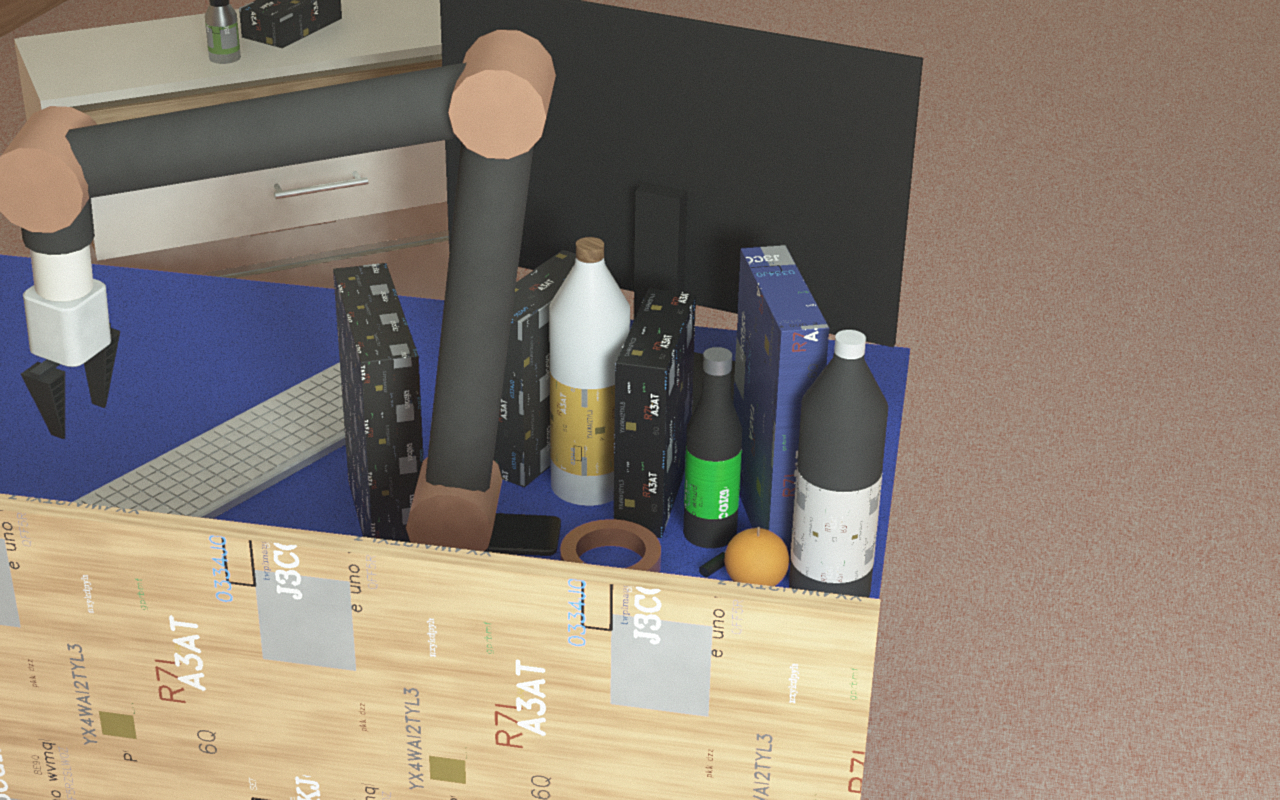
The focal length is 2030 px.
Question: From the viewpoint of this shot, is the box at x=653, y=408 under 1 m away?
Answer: No

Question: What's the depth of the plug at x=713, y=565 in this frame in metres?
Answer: 2.19 m

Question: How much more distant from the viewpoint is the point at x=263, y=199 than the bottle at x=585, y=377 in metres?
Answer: 0.72 m

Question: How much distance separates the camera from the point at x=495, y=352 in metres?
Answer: 1.85 m

